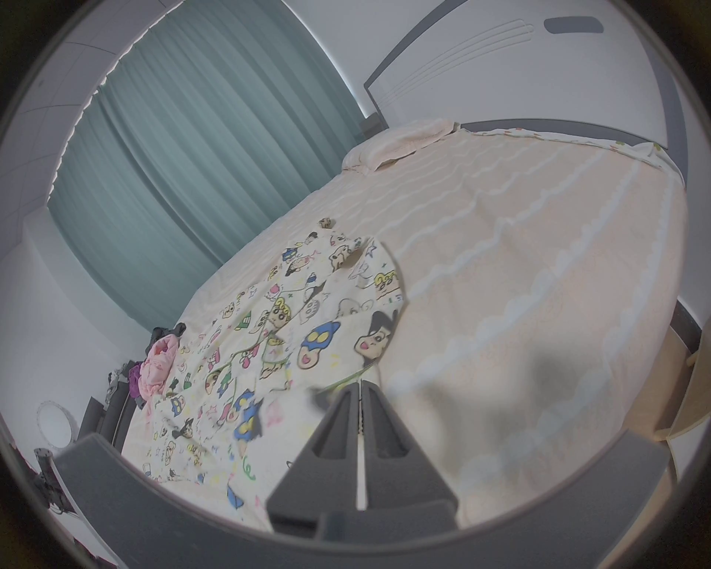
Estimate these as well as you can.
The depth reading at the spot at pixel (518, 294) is 126 mm.
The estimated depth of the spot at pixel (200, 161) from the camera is 1078 mm.
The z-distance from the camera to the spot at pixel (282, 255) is 454 mm.
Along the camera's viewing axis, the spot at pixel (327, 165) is 1426 mm out.
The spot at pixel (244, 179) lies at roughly 1268 mm from the camera.
